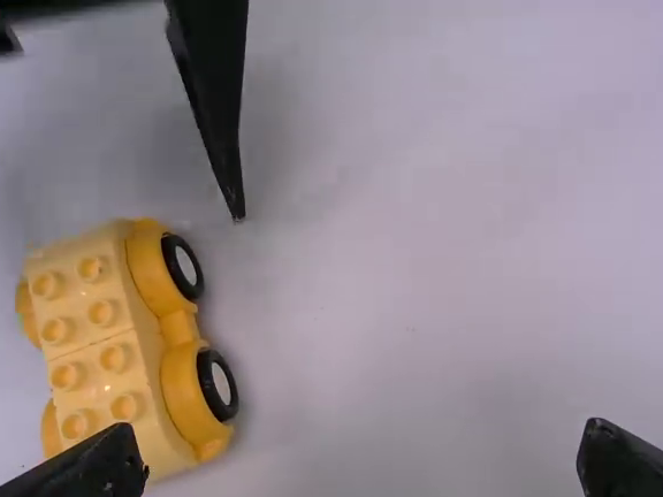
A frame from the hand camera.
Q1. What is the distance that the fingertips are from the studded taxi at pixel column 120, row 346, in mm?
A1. approx. 92 mm

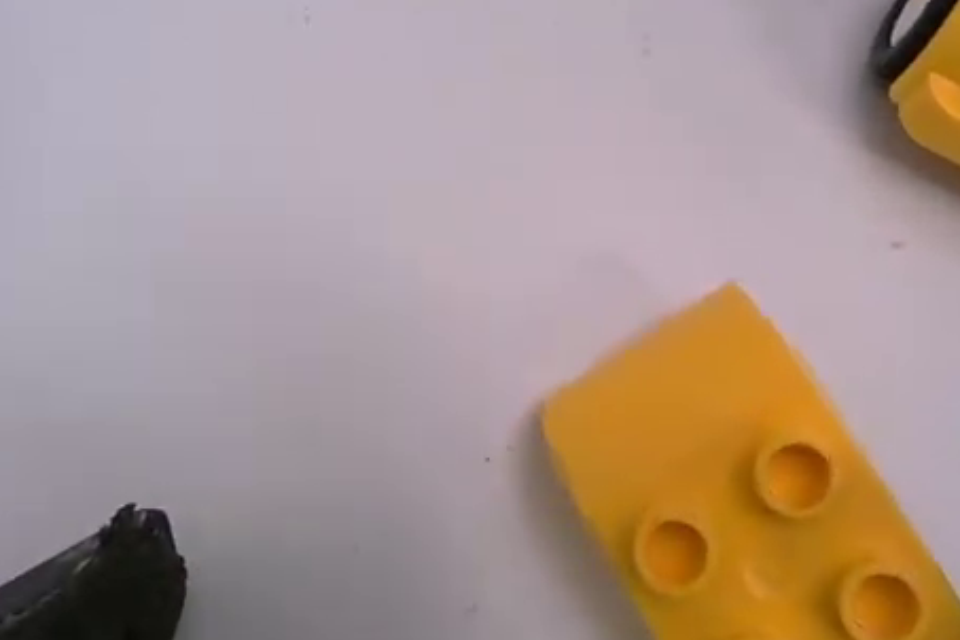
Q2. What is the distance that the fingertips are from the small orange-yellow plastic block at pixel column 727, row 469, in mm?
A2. approx. 20 mm

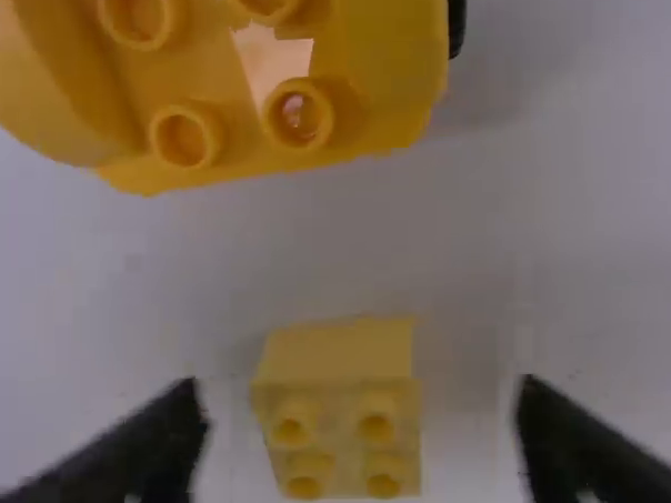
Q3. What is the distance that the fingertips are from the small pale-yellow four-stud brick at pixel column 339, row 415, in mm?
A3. approx. 14 mm

